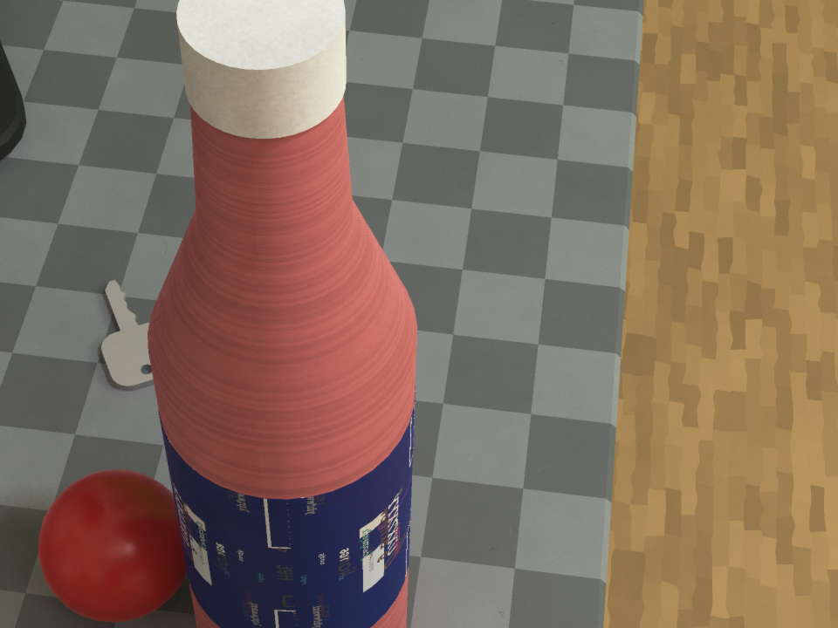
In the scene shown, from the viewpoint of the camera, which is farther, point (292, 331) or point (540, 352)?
point (540, 352)

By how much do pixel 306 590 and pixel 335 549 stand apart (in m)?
0.02

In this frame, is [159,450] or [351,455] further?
[159,450]

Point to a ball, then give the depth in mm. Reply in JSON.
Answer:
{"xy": [113, 546], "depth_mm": 443}

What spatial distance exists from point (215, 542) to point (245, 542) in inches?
0.44

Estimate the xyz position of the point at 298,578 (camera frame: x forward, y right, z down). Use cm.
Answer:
(39.4, -2.9, 6.4)

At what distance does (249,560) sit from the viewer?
1.276 feet

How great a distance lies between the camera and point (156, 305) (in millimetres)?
361

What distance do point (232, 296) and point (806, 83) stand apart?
1253 mm

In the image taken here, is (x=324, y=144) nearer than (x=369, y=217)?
Yes

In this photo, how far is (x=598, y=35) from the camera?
63.2 centimetres

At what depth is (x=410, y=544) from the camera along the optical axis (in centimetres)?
49.1

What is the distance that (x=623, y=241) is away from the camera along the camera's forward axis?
0.57 metres

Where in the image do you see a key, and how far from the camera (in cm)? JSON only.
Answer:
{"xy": [126, 345], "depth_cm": 53.0}

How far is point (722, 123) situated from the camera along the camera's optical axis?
4.813 feet

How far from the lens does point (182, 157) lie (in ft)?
1.93

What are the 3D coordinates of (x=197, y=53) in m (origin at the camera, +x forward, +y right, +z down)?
(0.286, -0.039, -0.045)

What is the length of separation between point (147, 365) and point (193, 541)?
0.441 feet

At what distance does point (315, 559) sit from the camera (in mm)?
388
